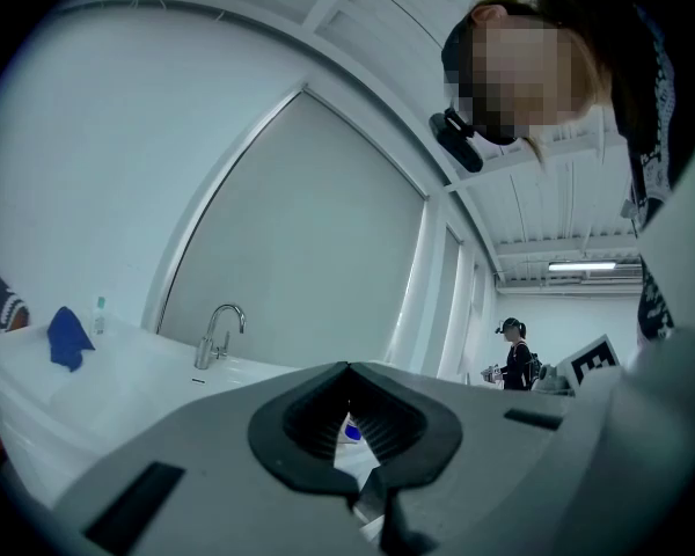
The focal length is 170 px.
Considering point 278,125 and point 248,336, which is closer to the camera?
point 248,336

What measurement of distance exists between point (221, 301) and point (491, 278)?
4415mm

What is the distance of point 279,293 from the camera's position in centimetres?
87.6

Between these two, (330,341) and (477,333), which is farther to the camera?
(477,333)

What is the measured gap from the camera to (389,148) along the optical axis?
1431 mm

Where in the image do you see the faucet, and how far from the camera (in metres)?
[204,355], 0.465 metres

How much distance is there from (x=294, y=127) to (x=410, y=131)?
1159 millimetres

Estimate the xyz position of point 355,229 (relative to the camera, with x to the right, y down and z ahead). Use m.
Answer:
(0.052, -0.337, 1.199)

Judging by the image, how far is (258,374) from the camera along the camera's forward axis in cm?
59.3

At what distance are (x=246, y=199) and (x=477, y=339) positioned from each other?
3.551 metres

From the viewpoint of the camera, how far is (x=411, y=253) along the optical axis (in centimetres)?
162.9

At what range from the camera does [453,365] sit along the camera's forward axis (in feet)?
6.320

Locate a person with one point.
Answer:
(514, 356)

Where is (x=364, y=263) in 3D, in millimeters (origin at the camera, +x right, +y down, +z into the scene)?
(120, -104, 1243)

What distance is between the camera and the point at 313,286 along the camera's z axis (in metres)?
0.996

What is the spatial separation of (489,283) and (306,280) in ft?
12.193

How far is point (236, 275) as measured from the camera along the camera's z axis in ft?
2.459

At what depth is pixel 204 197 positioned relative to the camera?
24.91 inches

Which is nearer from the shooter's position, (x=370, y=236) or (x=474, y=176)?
(x=370, y=236)
